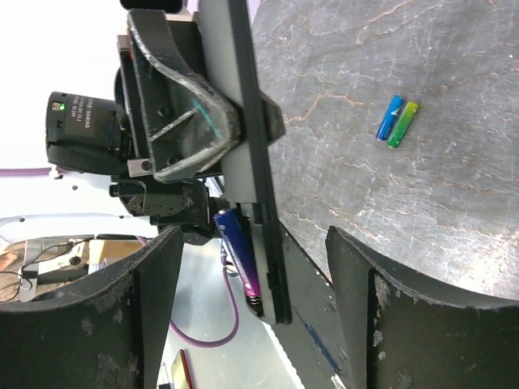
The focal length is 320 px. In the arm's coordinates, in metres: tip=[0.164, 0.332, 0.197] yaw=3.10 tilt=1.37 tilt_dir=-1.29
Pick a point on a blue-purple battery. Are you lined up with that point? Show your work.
Blue-purple battery: pixel (239, 253)
Spot straight below the gripper: (253, 233)
Error right in the image ~ -0.002 m
Error up in the image ~ -0.010 m
Image right, in the arm's axes = (cos(yaw), sin(yaw)) = (cos(3.10), sin(3.10)) = (-0.999, 0.042)
Image up, in the arm's axes = (-sin(yaw), cos(yaw)) = (-0.042, -0.999)
Move = error right * image right + error up * image up = -0.002 * (-0.999, 0.042) + (-0.010) * (-0.042, -0.999) = (0.002, 0.010) m
Target = tip + move = (0.164, 0.332) + (0.002, 0.010) = (0.166, 0.342) m
Distance to move = sqrt(0.002**2 + 0.010**2) = 0.010 m
Lined up (within 0.02 m)? 0.010 < 0.02, so yes
